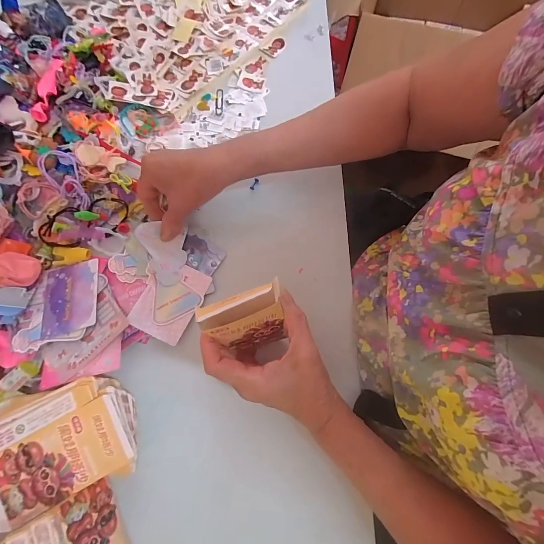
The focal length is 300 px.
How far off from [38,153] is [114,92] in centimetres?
13.3

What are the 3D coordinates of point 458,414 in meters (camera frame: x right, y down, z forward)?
(0.120, 0.092, 0.191)

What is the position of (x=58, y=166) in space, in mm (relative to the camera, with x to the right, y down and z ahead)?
(-273, -135, 377)

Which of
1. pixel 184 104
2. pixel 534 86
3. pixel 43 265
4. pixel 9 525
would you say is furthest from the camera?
pixel 184 104

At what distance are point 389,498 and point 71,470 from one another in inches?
10.92

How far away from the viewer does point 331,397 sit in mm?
268

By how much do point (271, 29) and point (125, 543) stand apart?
26.21 inches

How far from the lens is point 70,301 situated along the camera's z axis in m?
0.33

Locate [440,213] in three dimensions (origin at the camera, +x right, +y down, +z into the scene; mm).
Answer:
(137, -47, 240)

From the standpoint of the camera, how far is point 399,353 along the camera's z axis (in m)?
0.26

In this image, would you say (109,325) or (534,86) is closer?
(534,86)

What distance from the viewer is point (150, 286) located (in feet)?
1.12

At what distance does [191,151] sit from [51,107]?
252 mm

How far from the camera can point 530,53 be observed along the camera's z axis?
18.8 cm

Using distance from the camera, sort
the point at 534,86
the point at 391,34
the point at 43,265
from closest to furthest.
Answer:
the point at 534,86 < the point at 43,265 < the point at 391,34

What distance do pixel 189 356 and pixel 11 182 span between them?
0.987 feet

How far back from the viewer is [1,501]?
260 millimetres

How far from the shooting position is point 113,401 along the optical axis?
276mm

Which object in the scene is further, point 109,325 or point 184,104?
point 184,104

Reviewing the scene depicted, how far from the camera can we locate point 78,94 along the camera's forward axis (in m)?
0.41

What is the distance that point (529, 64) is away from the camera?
18.8 centimetres

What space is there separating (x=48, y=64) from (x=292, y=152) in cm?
37.8
